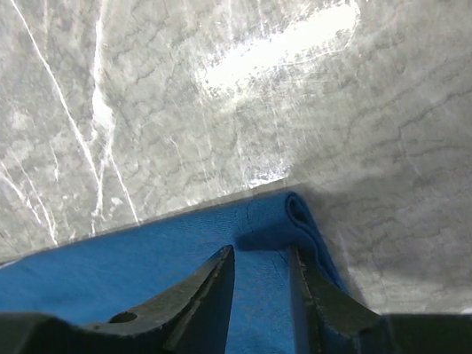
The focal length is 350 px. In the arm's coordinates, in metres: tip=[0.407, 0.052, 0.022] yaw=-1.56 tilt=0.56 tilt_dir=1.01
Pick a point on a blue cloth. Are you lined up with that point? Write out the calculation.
Blue cloth: pixel (83, 281)
Where the gripper would land: (268, 245)
Error right in the picture ≈ -0.164 m
Error up in the picture ≈ -0.095 m
Picture right, in the arm's axes = (cos(yaw), sin(yaw)) = (cos(-1.56), sin(-1.56)) = (0.011, -1.000)
Picture up, in the arm's axes = (-sin(yaw), cos(yaw)) = (1.000, 0.011)
Move = error right · picture right + error up · picture up = -0.164 · (0.011, -1.000) + (-0.095) · (1.000, 0.011) = (-0.097, 0.163) m
Target = tip + move = (0.407, 0.052) + (-0.097, 0.163) = (0.310, 0.215) m
Length of the move = √((-0.097)² + 0.163²) = 0.190 m
Lined up (within 0.02 m)? 0.190 ≥ 0.02, so no
